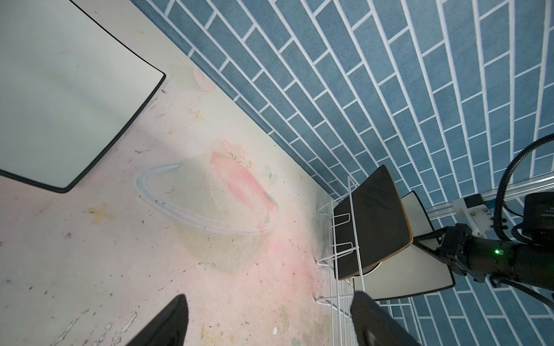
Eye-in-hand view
**Question:** Looking at this photo, what's the depth of the spot at 84,172, in centimetres?
**Answer:** About 19.3 centimeters.

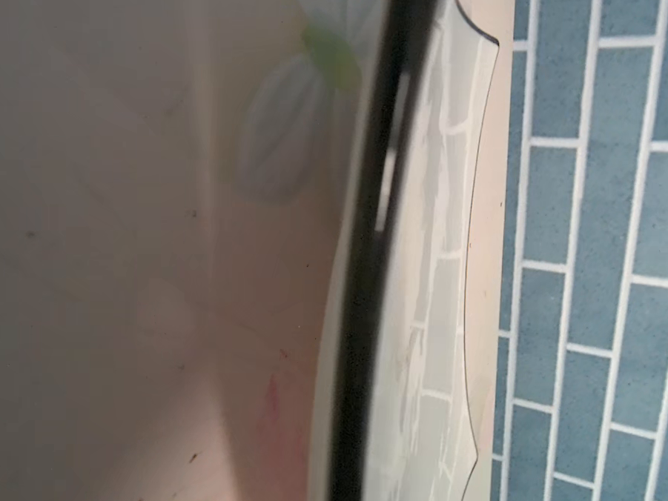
**Question:** Looking at this photo, what's the depth of the spot at 253,499, in centimetres?
**Answer:** About 13.8 centimeters.

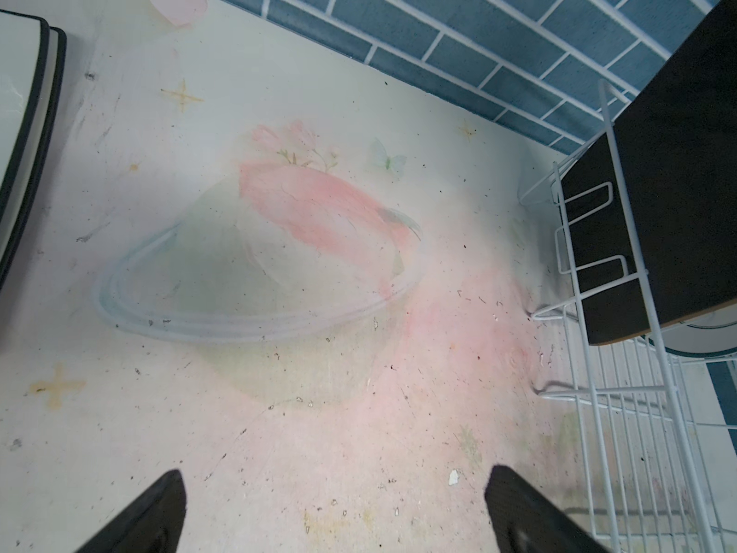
**Question:** Looking at this photo, what's the depth of the spot at 78,378, in centimetres?
**Answer:** About 15.9 centimeters.

